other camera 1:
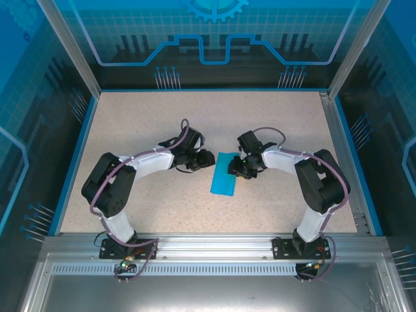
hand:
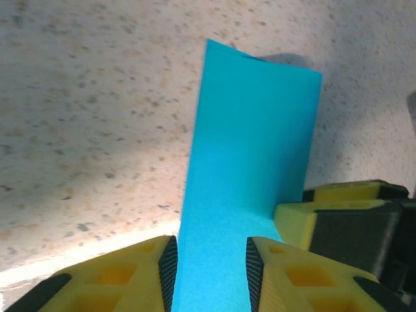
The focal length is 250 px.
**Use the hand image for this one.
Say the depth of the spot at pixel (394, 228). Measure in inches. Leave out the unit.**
5

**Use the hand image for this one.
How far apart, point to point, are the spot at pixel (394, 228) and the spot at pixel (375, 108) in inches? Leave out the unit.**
7

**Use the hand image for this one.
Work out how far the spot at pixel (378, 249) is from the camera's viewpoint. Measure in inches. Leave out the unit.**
5

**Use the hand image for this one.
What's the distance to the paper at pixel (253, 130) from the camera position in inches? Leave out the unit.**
6

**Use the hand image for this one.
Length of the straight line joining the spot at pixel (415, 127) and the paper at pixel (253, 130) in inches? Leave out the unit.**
12

